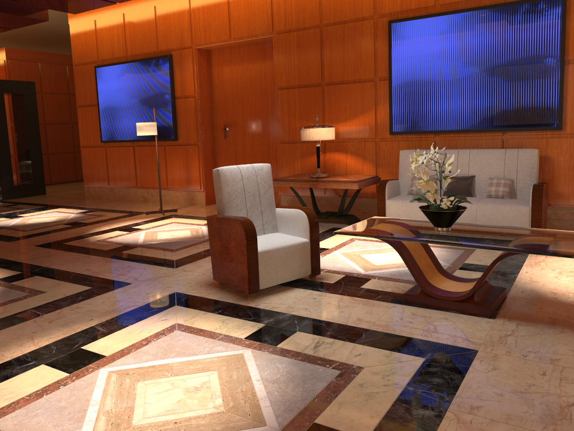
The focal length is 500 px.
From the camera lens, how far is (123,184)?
954 cm

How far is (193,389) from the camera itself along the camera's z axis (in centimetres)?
244

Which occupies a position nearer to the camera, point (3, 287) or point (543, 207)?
point (3, 287)

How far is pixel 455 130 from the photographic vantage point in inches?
240

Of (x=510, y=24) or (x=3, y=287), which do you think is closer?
(x=3, y=287)

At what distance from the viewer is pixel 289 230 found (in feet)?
13.9

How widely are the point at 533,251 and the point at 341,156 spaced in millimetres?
4278

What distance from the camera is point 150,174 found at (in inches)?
359

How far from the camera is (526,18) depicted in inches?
218

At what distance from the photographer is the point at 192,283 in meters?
4.17

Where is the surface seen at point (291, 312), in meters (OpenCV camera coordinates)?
(0.03, 0.80, 3.42)

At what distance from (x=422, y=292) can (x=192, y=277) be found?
6.48 ft

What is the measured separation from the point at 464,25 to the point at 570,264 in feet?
10.1

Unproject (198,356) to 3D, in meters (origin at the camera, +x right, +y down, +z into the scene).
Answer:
(-0.50, 0.90, 2.80)

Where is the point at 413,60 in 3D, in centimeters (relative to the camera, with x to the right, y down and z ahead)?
(159, -170, 627)

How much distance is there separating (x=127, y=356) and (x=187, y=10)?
6669 millimetres

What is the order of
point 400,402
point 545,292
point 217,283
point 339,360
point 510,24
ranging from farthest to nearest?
point 510,24
point 217,283
point 545,292
point 339,360
point 400,402

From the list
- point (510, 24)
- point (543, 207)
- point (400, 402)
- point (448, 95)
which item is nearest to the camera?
point (400, 402)

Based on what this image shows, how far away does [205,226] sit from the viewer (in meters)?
6.69

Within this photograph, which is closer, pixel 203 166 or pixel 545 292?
pixel 545 292

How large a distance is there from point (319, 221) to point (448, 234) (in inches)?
134

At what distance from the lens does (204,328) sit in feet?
10.5

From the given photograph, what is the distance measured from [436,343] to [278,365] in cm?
92
